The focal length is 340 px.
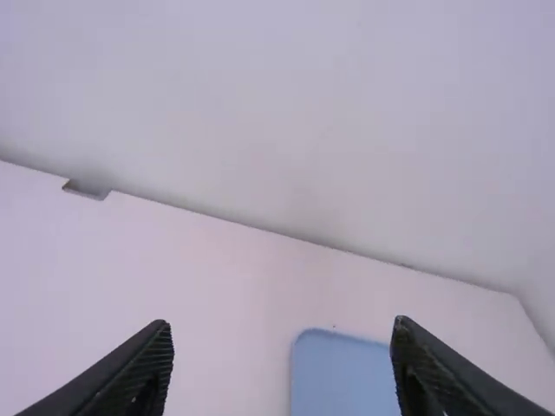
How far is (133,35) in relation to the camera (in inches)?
16.95

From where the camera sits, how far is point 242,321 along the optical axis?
1.442 feet

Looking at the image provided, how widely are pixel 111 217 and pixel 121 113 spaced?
0.507 feet

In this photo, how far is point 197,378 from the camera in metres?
0.37

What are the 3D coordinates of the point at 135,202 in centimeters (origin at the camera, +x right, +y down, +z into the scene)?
(-23.0, -1.6, 54.7)

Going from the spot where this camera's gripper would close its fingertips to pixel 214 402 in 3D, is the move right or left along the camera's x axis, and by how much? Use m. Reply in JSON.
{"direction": "left", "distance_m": 0.068}

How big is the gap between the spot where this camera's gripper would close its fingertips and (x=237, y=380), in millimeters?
329

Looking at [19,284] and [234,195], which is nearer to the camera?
[19,284]

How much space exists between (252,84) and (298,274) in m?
0.29

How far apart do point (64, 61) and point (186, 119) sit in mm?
175

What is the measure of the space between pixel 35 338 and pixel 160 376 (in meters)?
0.36

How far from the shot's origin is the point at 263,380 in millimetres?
390

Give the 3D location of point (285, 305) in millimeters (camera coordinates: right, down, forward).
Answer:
(10, 132, 480)

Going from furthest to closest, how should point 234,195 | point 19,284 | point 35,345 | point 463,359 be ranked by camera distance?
point 234,195, point 19,284, point 35,345, point 463,359

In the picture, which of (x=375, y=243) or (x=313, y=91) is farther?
(x=375, y=243)

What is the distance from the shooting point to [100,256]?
0.45 meters

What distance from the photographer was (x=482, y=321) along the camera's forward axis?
57.7cm

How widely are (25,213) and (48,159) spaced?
124 mm

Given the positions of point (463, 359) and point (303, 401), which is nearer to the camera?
point (463, 359)

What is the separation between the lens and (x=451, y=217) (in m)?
0.57

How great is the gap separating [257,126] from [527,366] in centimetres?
55.9

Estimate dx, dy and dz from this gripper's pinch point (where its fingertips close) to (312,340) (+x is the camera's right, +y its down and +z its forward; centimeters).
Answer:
(4.4, 13.3, 34.9)

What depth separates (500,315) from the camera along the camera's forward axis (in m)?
0.60

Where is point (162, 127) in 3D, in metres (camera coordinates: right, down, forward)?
(-0.173, -0.125, 0.505)

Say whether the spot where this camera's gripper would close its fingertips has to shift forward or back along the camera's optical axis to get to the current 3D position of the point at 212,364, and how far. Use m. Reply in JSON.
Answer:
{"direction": "forward", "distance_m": 0.292}

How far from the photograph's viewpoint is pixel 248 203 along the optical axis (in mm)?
578

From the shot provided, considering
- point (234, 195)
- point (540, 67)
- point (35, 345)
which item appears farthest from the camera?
point (234, 195)
